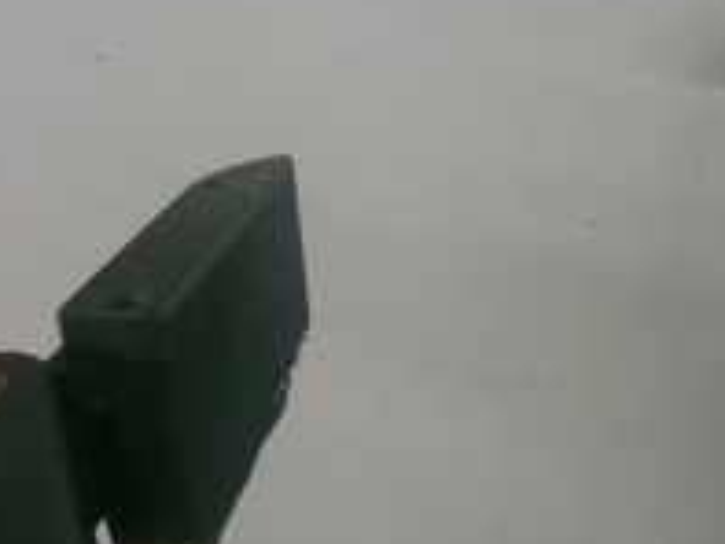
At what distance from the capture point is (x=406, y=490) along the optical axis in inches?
5.86

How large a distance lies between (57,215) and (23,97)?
0.162 feet

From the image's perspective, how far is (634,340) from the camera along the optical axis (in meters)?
0.14

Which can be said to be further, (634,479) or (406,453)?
(406,453)

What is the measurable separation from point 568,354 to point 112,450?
0.09m

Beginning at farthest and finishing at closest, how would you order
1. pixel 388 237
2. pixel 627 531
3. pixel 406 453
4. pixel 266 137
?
pixel 266 137, pixel 388 237, pixel 406 453, pixel 627 531

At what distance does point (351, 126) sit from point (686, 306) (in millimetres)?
90

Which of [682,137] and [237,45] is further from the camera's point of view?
[237,45]

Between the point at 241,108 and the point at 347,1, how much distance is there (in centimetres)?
3.9

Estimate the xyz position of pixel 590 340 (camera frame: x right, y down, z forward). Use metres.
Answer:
(0.042, 0.013, 0.145)

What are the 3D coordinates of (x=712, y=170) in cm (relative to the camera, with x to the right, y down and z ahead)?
(6.8, -2.0, 14.7)

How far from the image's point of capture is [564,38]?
176mm

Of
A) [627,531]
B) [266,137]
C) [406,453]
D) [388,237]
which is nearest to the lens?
[627,531]

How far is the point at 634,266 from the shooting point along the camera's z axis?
0.481 feet

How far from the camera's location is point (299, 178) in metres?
0.19

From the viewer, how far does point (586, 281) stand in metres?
0.15

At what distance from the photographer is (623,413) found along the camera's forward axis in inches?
5.39

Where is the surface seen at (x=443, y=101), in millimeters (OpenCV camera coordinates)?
(19, -40, 183)

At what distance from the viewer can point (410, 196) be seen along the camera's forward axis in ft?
0.58

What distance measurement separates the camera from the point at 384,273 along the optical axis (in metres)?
0.17

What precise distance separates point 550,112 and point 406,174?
0.04 m

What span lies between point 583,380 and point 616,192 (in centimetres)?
3.9
